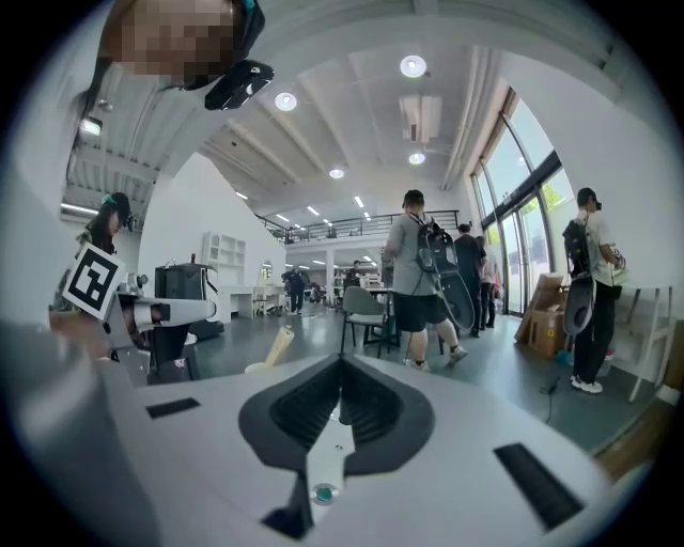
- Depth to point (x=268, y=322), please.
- 321 cm
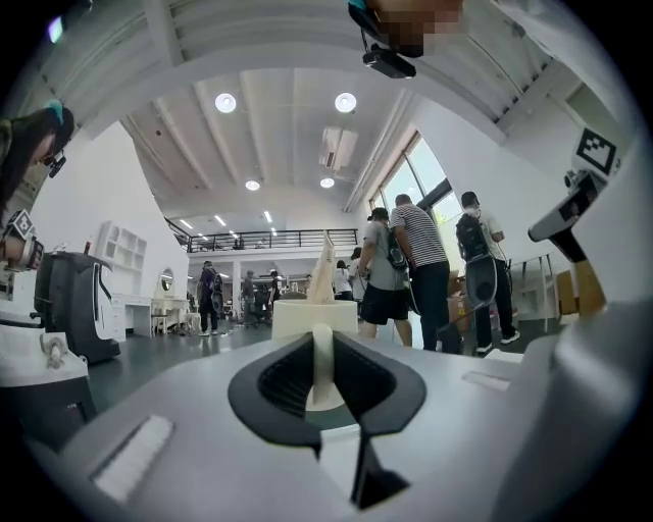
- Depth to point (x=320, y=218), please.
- 728 cm
